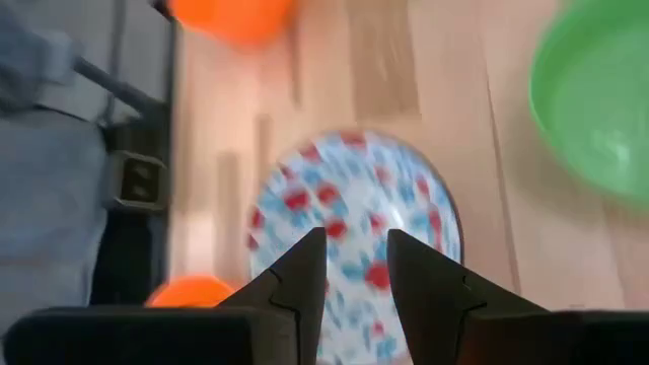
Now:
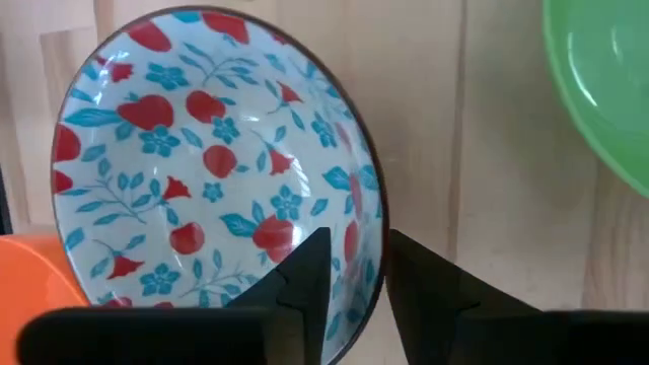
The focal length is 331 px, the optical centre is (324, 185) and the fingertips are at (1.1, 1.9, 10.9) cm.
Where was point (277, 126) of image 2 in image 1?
[374, 200]
